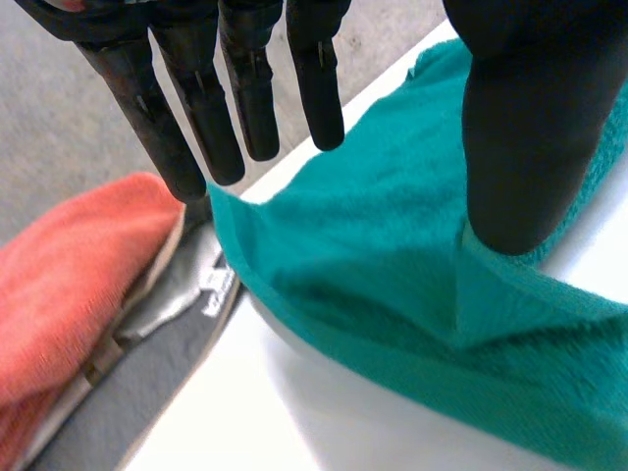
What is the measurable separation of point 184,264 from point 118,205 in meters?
0.11

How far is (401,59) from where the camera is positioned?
0.71 metres

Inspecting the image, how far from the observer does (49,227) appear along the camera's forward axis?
13.08 inches

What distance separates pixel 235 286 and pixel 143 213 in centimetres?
14.6

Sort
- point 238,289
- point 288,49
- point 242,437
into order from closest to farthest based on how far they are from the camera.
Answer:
1. point 242,437
2. point 238,289
3. point 288,49

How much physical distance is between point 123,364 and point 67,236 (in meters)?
0.12

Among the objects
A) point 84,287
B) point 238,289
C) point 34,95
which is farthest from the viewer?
point 34,95

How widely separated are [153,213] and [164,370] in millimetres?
180

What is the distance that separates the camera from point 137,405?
0.24 m

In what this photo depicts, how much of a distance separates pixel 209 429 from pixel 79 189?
47.8 cm

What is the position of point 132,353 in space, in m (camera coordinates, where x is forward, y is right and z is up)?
(0.255, -0.121, -0.077)

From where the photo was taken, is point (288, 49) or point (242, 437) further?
point (288, 49)

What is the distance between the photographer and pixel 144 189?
0.40 meters

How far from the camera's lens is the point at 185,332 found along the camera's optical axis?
10.97 inches

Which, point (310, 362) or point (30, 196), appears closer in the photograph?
point (310, 362)

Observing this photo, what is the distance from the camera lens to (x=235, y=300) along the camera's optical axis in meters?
0.30

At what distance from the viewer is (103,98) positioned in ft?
1.78

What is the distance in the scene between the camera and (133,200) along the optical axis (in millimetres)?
387

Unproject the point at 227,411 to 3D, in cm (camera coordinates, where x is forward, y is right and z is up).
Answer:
(20.7, -4.7, -9.3)

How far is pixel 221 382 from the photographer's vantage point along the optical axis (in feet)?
0.76

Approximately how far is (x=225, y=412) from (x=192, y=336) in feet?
0.27

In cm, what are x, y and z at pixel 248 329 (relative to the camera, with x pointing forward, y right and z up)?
(26.1, -4.5, -6.1)
